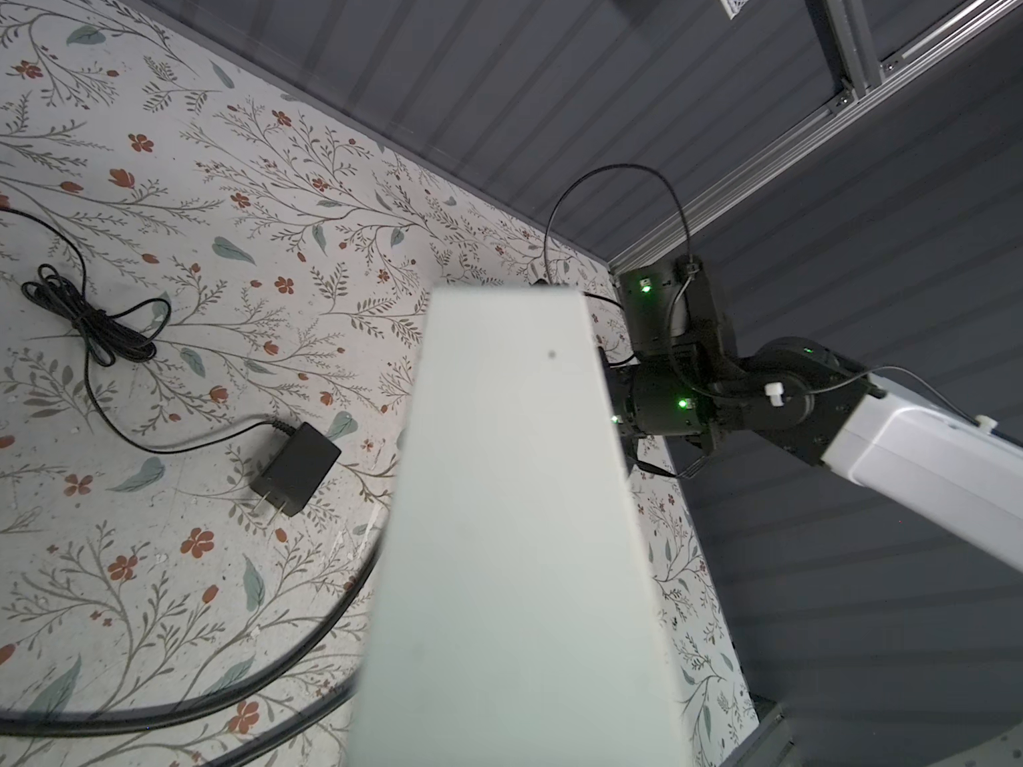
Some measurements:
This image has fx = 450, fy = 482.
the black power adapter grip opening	1.4 inches
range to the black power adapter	12.0 inches
